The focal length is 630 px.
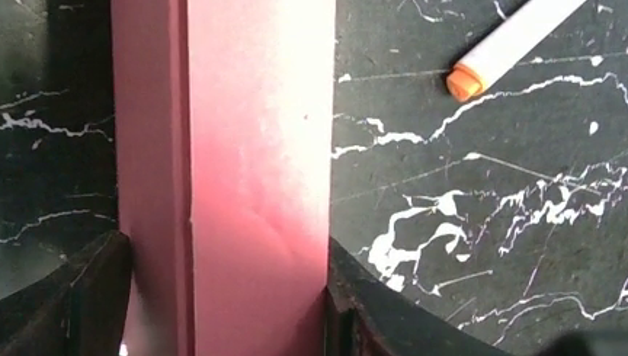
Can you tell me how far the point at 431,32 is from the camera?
0.693ft

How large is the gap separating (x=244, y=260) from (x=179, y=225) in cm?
1.2

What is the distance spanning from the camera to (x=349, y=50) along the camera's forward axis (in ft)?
0.65

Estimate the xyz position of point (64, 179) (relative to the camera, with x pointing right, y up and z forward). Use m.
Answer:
(-0.068, 0.000, 0.165)

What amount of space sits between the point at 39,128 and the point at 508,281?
189mm

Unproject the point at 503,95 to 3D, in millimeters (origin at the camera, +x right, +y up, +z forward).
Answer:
(67, 30, 234)

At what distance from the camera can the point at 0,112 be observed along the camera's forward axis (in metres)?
0.15

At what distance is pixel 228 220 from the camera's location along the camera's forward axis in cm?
9.9

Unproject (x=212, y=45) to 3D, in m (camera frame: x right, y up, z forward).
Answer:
(-0.015, 0.019, 0.092)

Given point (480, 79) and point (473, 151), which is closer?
point (480, 79)

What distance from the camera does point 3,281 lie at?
0.16 meters

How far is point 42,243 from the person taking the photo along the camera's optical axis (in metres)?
0.17

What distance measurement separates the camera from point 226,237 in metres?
0.10

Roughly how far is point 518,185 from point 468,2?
0.07 metres

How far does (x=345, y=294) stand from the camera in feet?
0.33

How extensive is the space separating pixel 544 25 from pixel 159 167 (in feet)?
0.53

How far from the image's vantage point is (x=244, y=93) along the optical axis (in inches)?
3.75

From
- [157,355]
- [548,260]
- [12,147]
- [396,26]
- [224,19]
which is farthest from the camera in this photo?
[548,260]

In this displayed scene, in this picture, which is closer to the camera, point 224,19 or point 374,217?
point 224,19

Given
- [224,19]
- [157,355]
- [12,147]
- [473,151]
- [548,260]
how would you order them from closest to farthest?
[224,19] → [157,355] → [12,147] → [473,151] → [548,260]

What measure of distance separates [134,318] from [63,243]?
0.135 feet

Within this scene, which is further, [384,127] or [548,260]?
[548,260]

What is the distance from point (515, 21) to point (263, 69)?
0.488 feet
